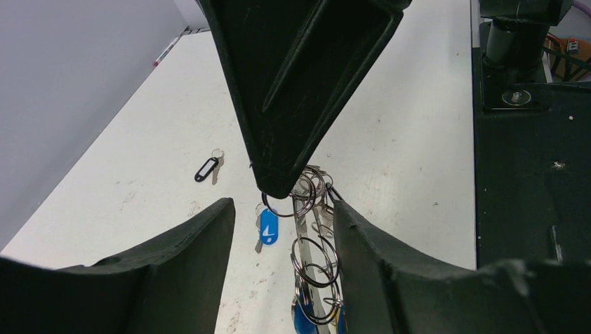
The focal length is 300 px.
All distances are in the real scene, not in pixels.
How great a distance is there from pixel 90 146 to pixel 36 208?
0.155 m

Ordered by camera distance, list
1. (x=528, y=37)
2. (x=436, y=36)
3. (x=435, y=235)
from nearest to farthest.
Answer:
(x=435, y=235) → (x=528, y=37) → (x=436, y=36)

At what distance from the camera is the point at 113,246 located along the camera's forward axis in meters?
0.438

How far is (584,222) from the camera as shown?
0.277 meters

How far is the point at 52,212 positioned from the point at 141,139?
19.8cm

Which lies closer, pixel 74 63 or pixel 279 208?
pixel 279 208

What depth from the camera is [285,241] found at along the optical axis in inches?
14.20

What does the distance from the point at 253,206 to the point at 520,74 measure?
0.391 meters

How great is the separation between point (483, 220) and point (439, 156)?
9.4cm

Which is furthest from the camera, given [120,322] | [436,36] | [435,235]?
[436,36]

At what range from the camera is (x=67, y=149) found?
636mm

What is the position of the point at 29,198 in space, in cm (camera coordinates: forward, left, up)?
(57.7, 51.7, -6.1)

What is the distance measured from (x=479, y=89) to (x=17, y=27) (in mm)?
778

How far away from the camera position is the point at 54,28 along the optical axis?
59.6 cm

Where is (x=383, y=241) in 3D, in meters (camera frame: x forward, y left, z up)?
(0.092, -0.027, -0.023)

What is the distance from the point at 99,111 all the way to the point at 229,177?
1.476 ft

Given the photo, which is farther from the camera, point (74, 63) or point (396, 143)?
point (74, 63)

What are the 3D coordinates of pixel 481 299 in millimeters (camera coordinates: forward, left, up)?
(37, -23, -16)

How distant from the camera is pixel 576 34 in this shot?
0.427 metres

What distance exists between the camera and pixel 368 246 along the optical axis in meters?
0.086

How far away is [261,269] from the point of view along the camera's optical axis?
34.8cm

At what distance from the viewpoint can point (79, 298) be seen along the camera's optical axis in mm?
47

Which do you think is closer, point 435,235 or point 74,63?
point 435,235
